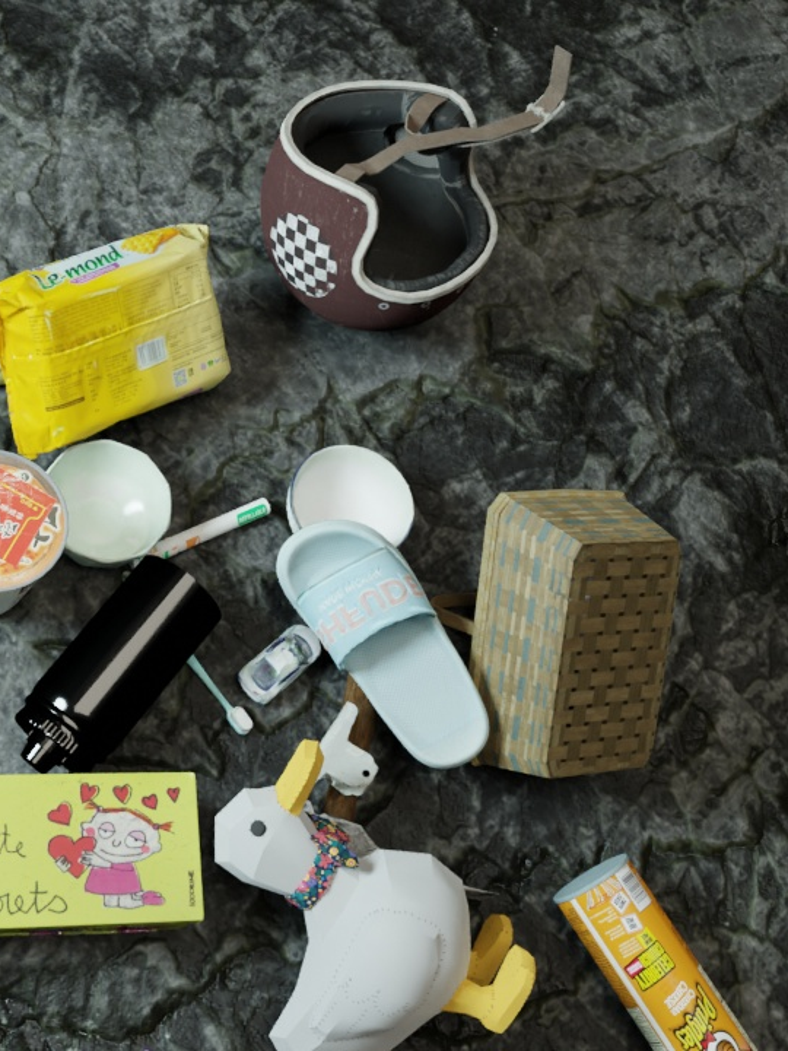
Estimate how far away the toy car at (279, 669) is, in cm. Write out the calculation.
Edges: (246, 695), (315, 633)
Actual span parallel to the image plane ≈ 8.3 cm
Span in the image = √((315 − 246)² + (695 − 633)²) = 93 px
Focal length ≈ 1340 px
Depth = focal length × actual span / span in the image = 1340 × 8.3 / 93 = 119.6 cm
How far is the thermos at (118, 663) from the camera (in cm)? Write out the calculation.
Edges: (191, 575), (32, 767)
Actual span parallel to the image plane ≈ 20.9 cm
Span in the image = √((191 − 32)² + (767 − 575)²) = 249 px
Depth = focal length × actual span / span in the image = 1340 × 20.9 / 249 = 112.5 cm
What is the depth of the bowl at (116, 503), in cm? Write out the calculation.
Edges: (108, 439), (108, 567)
Actual span parallel to the image plane ≈ 11.4 cm
Span in the image = 567 − 439 = 128 px
Depth = focal length × actual span / span in the image = 1340 × 11.4 / 128 = 119.3 cm
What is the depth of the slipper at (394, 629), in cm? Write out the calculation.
Edges: (307, 527), (477, 754)
Actual span parallel to the image plane ≈ 24.4 cm
Span in the image = √((477 − 307)² + (754 − 527)²) = 284 px
Depth = focal length × actual span / span in the image = 1340 × 24.4 / 284 = 115.1 cm
